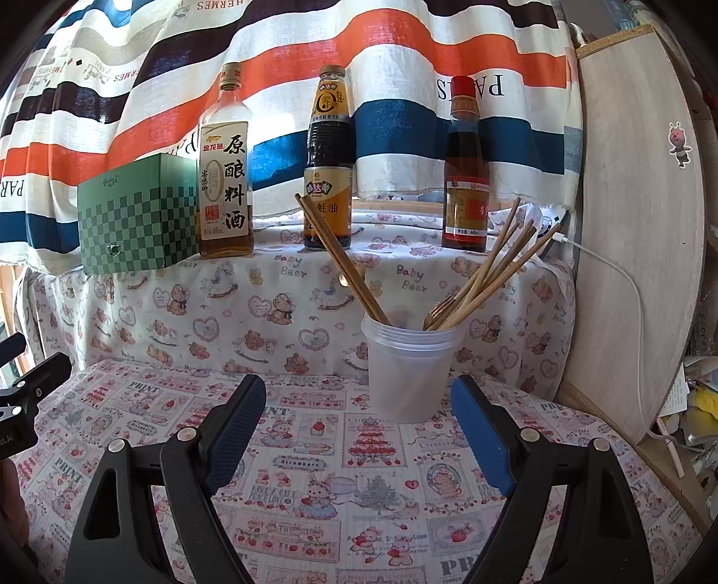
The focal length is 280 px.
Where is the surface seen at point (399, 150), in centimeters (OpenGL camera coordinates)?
(4.2, 15.9, -25.3)

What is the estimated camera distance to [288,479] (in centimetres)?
18.0

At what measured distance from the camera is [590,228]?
26.2 cm

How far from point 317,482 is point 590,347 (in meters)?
0.364

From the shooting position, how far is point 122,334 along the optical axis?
0.948 feet

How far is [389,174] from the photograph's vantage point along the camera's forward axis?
0.262 metres

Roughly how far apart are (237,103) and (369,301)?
284 mm

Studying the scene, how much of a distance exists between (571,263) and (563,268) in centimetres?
2.7

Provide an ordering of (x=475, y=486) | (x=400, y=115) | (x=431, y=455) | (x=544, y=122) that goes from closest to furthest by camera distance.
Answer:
(x=475, y=486) < (x=431, y=455) < (x=400, y=115) < (x=544, y=122)

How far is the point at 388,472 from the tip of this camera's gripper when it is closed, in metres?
0.119

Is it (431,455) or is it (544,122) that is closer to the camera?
(431,455)

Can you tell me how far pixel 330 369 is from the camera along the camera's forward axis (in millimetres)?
328

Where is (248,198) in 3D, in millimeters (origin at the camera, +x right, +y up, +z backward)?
(-130, 123, -288)

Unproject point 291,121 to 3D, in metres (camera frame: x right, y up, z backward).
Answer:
(-0.089, 0.236, -0.295)

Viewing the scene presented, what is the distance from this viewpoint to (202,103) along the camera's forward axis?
28.6 centimetres

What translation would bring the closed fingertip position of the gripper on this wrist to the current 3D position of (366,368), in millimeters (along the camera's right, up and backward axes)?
(8, -43, -200)

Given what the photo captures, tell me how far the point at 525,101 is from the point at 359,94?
8.92 inches

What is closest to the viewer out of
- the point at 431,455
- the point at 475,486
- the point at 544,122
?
the point at 475,486

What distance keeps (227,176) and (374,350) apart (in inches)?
9.71

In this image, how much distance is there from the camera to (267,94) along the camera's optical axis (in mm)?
270

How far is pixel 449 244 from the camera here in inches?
13.53

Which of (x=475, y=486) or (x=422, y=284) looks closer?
(x=475, y=486)

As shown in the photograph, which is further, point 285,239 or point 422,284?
point 285,239

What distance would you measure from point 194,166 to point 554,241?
50.3cm

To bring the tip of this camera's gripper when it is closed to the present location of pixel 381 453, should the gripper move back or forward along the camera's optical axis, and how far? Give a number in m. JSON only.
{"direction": "forward", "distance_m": 0.082}

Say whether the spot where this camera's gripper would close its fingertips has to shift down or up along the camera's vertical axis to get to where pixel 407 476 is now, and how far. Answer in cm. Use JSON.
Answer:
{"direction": "down", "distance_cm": 10.2}

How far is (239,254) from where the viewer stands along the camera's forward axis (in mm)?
301
